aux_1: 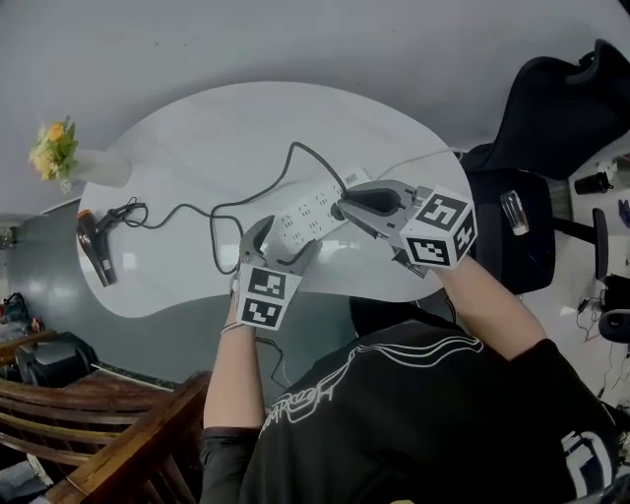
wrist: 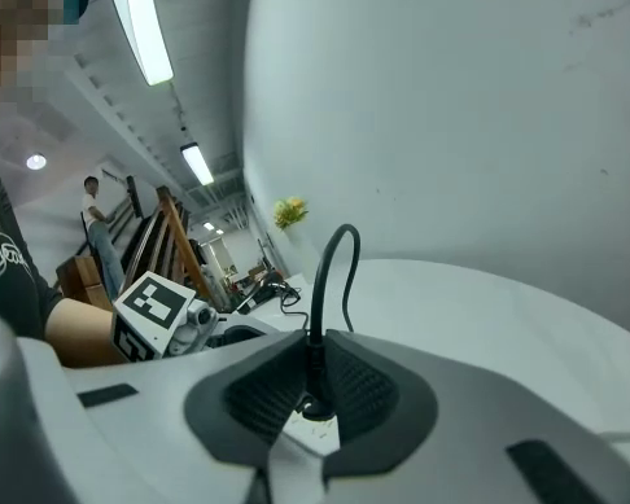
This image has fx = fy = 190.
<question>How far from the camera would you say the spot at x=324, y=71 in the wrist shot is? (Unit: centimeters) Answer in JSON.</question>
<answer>{"result_cm": 46.4}</answer>
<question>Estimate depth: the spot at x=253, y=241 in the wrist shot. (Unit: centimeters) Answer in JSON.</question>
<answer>{"result_cm": 387.3}</answer>
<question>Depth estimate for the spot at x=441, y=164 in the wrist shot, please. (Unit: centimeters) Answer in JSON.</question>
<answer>{"result_cm": 33.4}</answer>
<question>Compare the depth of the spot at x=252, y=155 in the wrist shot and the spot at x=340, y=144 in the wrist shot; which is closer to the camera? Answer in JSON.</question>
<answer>{"result": "spot at x=340, y=144 in the wrist shot"}</answer>
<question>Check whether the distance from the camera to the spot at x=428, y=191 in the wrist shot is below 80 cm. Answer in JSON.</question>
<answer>{"result": true}</answer>
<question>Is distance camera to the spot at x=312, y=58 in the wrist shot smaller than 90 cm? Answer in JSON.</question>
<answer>{"result": true}</answer>
